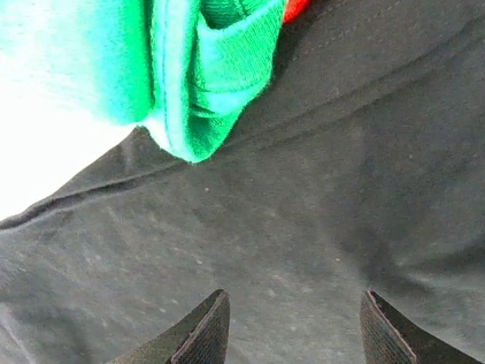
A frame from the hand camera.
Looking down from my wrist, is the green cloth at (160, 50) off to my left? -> Yes.
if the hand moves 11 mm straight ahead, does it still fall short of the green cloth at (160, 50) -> Yes.
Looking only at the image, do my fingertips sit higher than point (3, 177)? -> No.
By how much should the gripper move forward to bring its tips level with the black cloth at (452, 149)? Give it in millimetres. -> 20
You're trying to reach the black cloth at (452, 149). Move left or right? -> right
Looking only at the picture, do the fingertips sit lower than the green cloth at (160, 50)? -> Yes.
